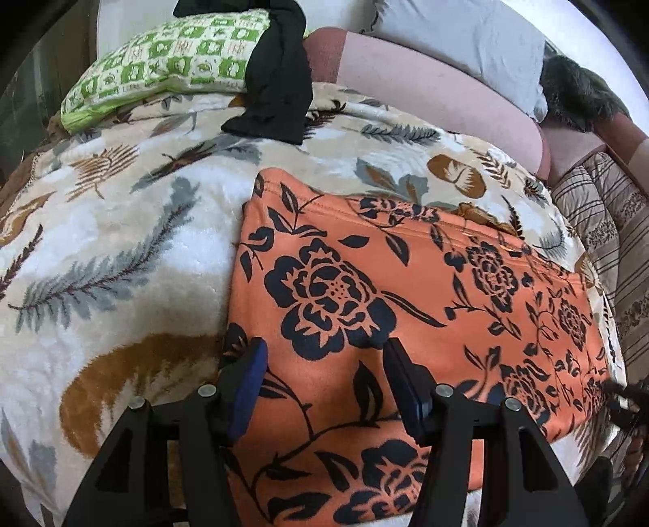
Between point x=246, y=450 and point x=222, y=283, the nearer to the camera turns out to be point x=246, y=450.
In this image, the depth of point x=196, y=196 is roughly 17cm.
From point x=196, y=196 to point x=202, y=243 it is 4cm.
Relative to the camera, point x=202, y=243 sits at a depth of 16cm.
